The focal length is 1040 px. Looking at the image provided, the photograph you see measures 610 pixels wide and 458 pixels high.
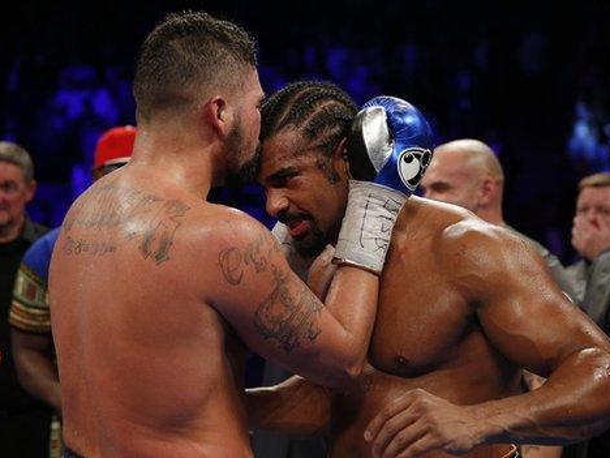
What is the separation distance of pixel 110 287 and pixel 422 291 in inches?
20.4

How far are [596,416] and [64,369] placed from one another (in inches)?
31.8

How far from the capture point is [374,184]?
1.66 meters

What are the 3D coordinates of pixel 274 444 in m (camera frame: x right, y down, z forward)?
(-0.09, 0.66, 3.19)

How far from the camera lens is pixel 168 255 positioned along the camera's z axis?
4.81 feet

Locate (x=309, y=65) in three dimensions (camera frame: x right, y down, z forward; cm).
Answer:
(3, -90, 575)

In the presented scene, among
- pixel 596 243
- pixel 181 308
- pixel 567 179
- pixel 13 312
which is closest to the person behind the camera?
pixel 181 308

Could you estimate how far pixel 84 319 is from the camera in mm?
1526

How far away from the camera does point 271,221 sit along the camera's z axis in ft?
16.9

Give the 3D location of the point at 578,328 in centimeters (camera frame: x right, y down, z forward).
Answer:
(42, 15, 159)

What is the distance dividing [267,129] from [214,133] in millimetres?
233

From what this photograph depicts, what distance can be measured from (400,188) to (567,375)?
0.39 metres

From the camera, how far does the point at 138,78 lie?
1.65 m

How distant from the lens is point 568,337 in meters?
1.58

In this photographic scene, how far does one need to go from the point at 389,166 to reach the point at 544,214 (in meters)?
3.84

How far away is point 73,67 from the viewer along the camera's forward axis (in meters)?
5.61

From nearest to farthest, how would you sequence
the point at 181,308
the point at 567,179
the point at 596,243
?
the point at 181,308
the point at 596,243
the point at 567,179

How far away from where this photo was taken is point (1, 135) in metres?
5.38

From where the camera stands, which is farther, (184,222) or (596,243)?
(596,243)

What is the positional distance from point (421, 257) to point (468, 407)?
290 millimetres

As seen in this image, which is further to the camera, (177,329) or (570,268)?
(570,268)

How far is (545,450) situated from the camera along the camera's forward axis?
8.66 feet

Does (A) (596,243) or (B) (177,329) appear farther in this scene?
(A) (596,243)
